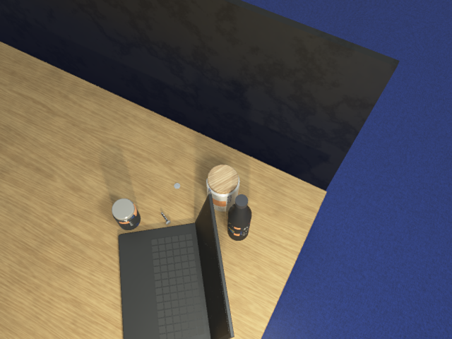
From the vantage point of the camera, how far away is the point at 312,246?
1794 millimetres

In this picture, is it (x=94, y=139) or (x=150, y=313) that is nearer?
(x=150, y=313)

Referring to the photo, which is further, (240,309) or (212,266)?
(240,309)

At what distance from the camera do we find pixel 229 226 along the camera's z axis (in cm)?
109.7

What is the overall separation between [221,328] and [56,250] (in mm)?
519

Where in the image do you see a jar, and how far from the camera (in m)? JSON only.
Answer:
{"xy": [222, 186], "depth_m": 1.083}

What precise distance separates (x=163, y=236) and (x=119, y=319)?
0.237 meters

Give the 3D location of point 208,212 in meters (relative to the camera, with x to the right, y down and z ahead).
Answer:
(-0.042, 0.103, 1.007)

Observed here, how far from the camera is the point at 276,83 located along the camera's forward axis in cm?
120.9

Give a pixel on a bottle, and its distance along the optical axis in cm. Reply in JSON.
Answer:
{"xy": [239, 219], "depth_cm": 102.3}

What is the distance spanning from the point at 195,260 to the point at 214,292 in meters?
0.158

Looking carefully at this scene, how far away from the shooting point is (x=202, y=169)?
1.260 metres

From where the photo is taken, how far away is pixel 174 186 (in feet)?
4.044

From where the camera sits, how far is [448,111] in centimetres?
210.4

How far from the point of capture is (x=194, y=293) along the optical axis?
1088mm

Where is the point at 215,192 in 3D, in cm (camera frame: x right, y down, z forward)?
(-2.7, 6.0, 108.9)

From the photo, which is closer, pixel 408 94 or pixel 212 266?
pixel 212 266

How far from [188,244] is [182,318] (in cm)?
19.4

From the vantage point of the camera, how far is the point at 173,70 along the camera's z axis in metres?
1.417
